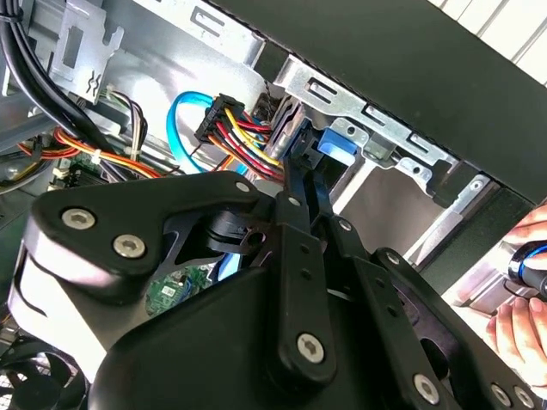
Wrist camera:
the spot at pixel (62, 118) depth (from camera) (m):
0.198
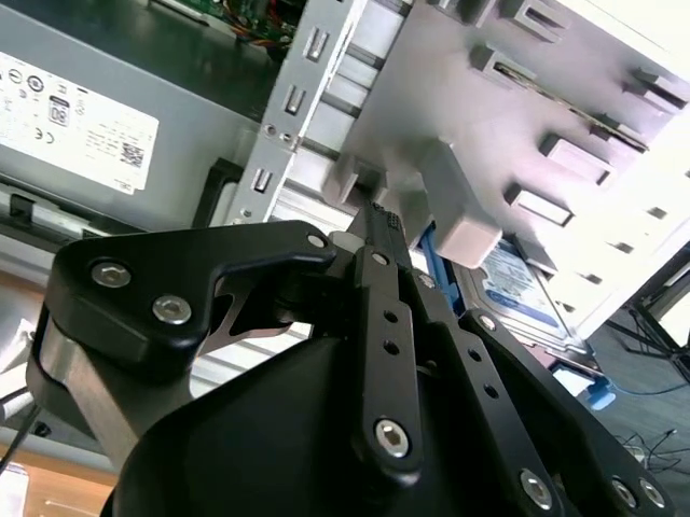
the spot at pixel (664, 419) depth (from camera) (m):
1.715
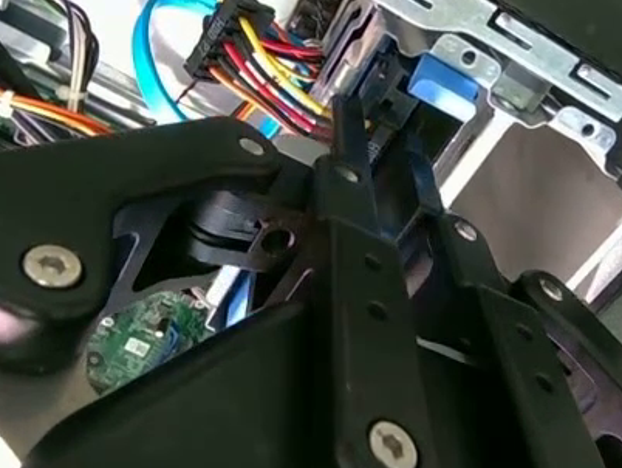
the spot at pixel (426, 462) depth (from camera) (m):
0.066
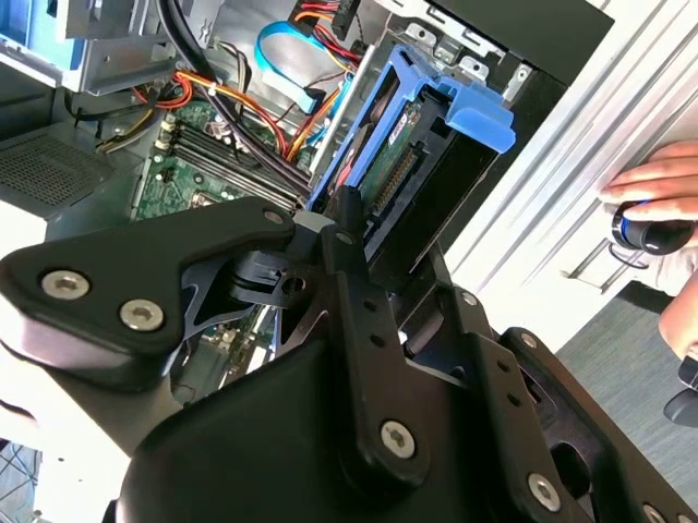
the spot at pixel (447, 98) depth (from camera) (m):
0.125
